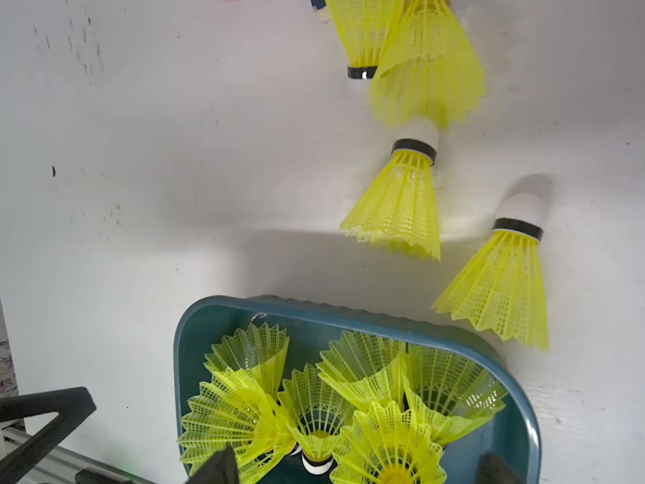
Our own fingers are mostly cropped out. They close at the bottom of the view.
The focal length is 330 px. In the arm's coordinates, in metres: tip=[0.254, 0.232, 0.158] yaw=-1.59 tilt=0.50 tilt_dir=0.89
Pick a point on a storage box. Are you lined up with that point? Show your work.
Storage box: pixel (521, 397)
Going straight down, the gripper lands at: (433, 325)
Gap right in the picture ≈ 0.052 m
Gap up in the picture ≈ -0.009 m
Picture right, in the arm's axes = (cos(yaw), sin(yaw)) = (cos(-1.59), sin(-1.59)) = (-0.019, -1.000)
Picture up, in the arm's axes = (-sin(yaw), cos(yaw)) = (1.000, -0.019)
Move = gap right × picture right + gap up × picture up = 0.052 × (-0.019, -1.000) + (-0.009) × (1.000, -0.019) = (-0.010, -0.052) m
Goal = tip + move = (0.254, 0.232) + (-0.010, -0.052) = (0.244, 0.180) m
Distance to move = √((-0.010)² + (-0.052)²) = 0.053 m
Lined up (within 0.02 m)? 0.053 ≥ 0.02, so no
